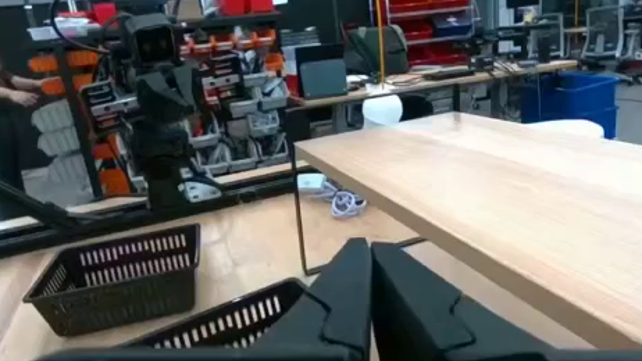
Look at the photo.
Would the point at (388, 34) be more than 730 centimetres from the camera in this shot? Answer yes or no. no
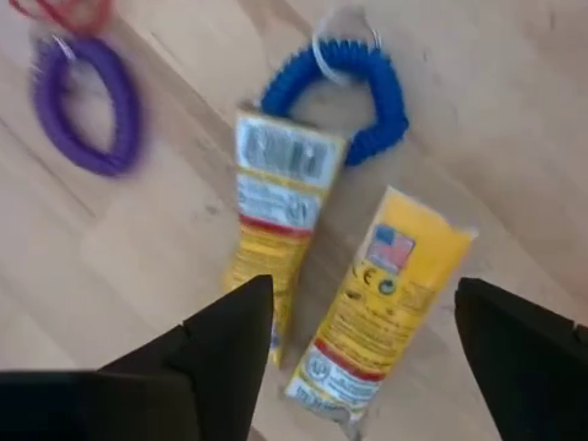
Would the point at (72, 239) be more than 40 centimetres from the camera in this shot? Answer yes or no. no
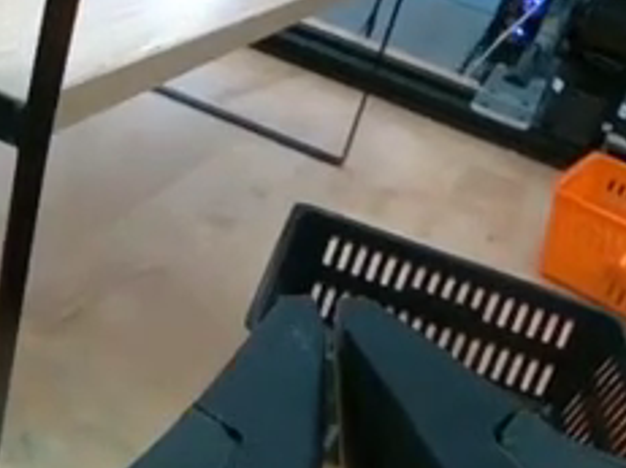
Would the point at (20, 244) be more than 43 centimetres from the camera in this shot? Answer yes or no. no
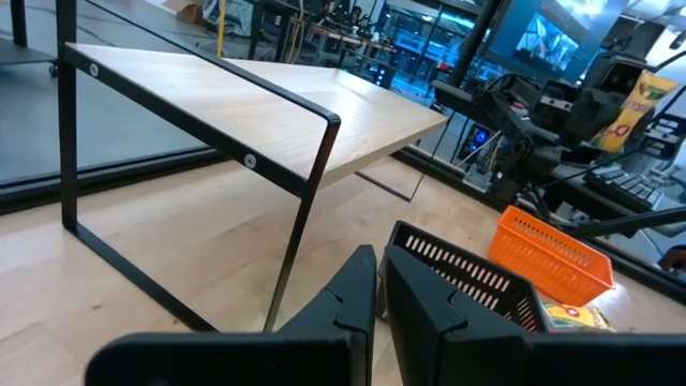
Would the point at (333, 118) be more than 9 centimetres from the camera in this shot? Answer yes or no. yes
